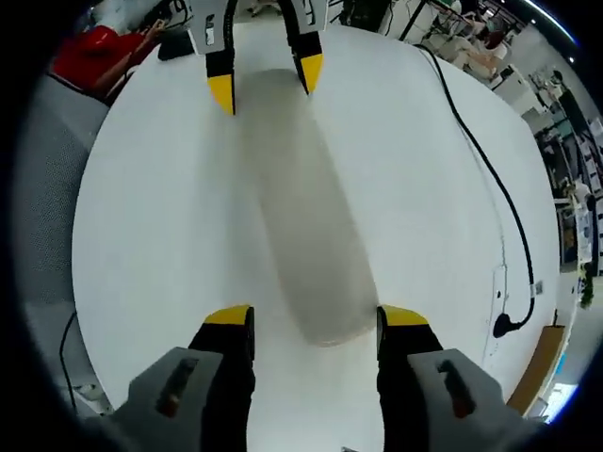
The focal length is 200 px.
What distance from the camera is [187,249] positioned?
13.5 centimetres

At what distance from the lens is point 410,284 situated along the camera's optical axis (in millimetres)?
153

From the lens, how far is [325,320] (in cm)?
13.8

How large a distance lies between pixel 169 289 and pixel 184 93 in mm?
215

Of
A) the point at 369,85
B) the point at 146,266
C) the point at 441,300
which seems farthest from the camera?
the point at 369,85

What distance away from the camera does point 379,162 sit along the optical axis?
172 millimetres

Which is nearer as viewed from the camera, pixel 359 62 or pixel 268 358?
pixel 268 358

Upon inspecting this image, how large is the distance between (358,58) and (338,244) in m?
0.259

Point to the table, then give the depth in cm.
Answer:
[423,188], 17.3 cm

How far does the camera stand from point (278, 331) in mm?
132

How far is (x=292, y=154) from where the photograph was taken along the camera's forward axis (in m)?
0.162

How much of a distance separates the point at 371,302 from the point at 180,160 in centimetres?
20.9

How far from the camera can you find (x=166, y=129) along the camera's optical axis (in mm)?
152

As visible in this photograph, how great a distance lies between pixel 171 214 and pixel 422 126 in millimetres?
280

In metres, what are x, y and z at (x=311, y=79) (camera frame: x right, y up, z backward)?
(-0.001, 0.126, -0.145)

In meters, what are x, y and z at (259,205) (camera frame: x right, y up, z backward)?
(-0.041, 0.012, -0.150)

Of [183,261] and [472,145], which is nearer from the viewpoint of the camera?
[183,261]

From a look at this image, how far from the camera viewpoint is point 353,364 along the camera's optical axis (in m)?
0.133
